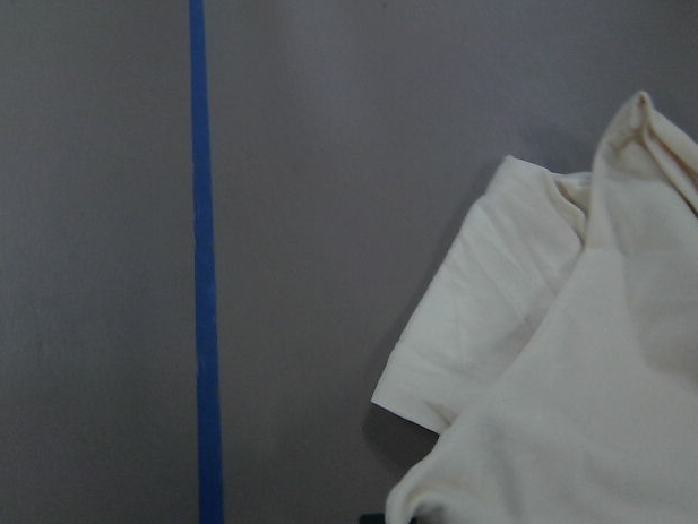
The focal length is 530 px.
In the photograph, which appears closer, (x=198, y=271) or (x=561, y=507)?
(x=561, y=507)

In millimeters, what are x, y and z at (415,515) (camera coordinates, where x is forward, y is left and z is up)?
(186, -24, -90)

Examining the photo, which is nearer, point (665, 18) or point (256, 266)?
point (256, 266)

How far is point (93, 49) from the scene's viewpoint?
1.120ft

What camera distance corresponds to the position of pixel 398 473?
21.0 cm

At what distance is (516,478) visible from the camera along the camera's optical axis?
0.197m

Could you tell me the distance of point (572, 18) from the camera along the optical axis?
12.40 inches

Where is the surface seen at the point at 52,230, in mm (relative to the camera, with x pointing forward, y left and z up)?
(281, 158, 17)

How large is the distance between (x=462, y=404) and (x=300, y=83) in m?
0.204

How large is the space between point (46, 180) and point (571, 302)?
28.2 cm

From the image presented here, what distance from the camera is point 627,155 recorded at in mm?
264

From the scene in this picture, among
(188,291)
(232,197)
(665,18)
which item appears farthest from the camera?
(665,18)

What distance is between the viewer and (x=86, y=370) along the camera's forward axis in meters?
0.244

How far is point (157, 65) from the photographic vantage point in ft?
1.079

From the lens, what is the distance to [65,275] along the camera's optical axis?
26.7 centimetres

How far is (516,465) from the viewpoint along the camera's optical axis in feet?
0.651

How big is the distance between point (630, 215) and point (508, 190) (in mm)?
56

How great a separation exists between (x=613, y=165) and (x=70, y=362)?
0.279m

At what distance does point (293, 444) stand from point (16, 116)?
0.265 meters

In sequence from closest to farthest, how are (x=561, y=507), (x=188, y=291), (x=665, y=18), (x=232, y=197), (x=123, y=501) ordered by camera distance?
(x=561, y=507), (x=123, y=501), (x=188, y=291), (x=232, y=197), (x=665, y=18)

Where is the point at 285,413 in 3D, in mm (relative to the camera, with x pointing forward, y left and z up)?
(226, 27, -65)

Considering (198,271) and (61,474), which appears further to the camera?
(198,271)

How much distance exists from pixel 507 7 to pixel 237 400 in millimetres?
278
